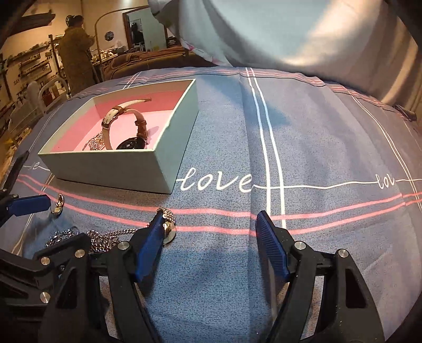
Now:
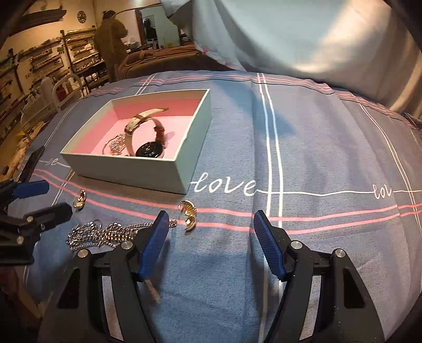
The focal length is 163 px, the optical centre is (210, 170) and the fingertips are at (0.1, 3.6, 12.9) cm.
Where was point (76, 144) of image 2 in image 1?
[55, 143]
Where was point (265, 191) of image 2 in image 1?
[263, 186]
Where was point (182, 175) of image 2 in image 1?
[165, 170]
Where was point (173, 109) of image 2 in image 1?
[157, 102]
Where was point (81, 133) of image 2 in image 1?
[60, 132]
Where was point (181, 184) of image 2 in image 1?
[163, 180]
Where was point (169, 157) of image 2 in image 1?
[149, 148]
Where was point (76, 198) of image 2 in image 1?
[55, 203]
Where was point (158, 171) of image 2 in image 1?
[138, 166]
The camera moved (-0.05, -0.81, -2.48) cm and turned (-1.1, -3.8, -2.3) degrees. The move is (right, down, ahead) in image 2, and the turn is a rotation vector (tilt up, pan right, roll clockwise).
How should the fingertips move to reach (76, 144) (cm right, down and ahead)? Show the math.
Match in image 1: (55, 143)
Lens distortion: too large to triangulate
Depth by eye ≈ 19.0 cm
Right of the camera ≈ -21.3 cm
Down from the camera ≈ -4.2 cm
From the fingertips = (right, down, depth) - fingertips = (-21.3, -4.2, 19.0) - (0.1, 3.6, 12.9) = (-21.4, -7.8, 6.1) cm
Between the fingers? no
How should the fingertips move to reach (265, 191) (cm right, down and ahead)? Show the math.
Match in image 1: (263, 186)
Lens distortion: small
Without the rotation = (263, 186) rotated by (1.1, 3.8, 2.3) degrees = (274, 186)
Parallax in x = 274 - 265 = 9 px, too small to triangulate
Depth by eye ≈ 16.9 cm
Right of the camera ≈ 5.9 cm
Down from the camera ≈ 2.2 cm
From the fingertips = (right, down, depth) - fingertips = (5.9, 2.2, 16.9) - (0.1, 3.6, 12.9) = (5.8, -1.4, 4.0) cm
Between the fingers? no
